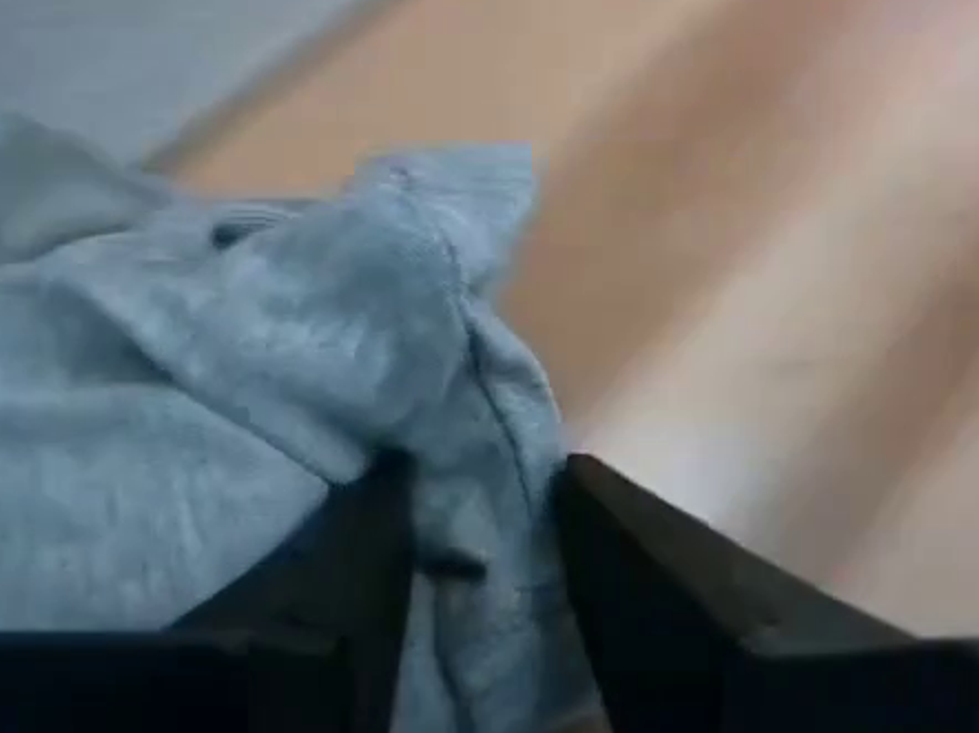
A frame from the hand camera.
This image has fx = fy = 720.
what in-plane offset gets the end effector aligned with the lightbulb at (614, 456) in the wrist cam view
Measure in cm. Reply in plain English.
This photo doesn't show any lightbulb.

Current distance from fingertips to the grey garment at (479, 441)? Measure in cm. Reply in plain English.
1.3 centimetres away.

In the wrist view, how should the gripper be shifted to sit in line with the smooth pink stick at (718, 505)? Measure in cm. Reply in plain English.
This image doesn't seem to have a smooth pink stick in it.

